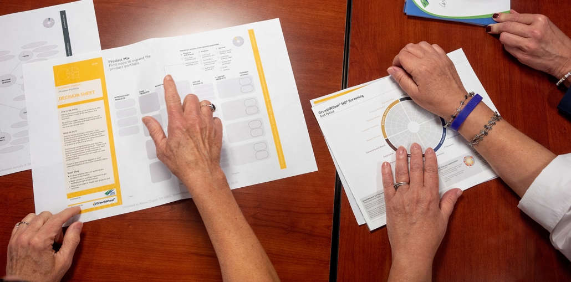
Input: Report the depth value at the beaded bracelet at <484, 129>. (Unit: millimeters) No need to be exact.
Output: 566mm
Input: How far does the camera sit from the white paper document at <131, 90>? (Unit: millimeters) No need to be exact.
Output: 612mm
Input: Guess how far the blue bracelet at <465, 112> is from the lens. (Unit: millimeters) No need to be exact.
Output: 571mm
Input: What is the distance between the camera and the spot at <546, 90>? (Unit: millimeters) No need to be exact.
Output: 622mm
